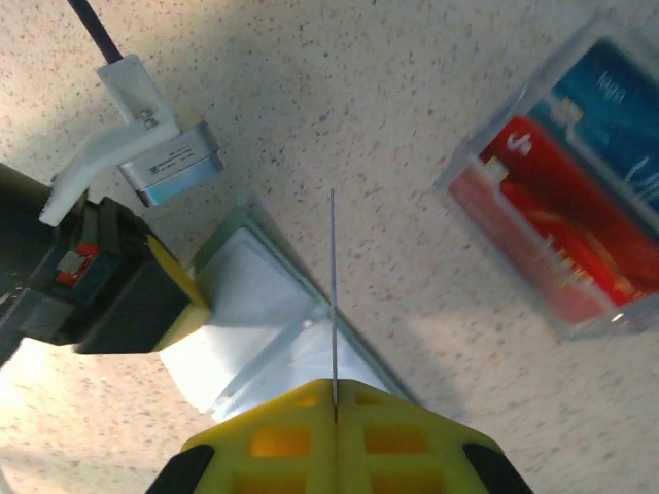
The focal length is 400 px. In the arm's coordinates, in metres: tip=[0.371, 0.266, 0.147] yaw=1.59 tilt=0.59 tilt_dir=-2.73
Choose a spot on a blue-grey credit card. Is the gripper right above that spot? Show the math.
Blue-grey credit card: at (604, 98)
Going straight down, the gripper lands at: (397, 332)
Gap right in the picture ≈ 0.088 m
Gap up in the picture ≈ 0.096 m
Picture right, in the arm's axes = (cos(yaw), sin(yaw)) = (cos(1.59), sin(1.59)) = (-0.019, 1.000)
Picture up, in the arm's axes = (-sin(yaw), cos(yaw)) = (-1.000, -0.019)
Move = gap right * picture right + gap up * picture up = 0.088 * (-0.019, 1.000) + 0.096 * (-1.000, -0.019) = (-0.098, 0.086) m
Target = tip + move = (0.371, 0.266) + (-0.098, 0.086) = (0.273, 0.352) m
Length of the move = sqrt((-0.098)^2 + 0.086^2) = 0.130 m
Lined up (within 0.02 m)? 0.130 >= 0.02, so no
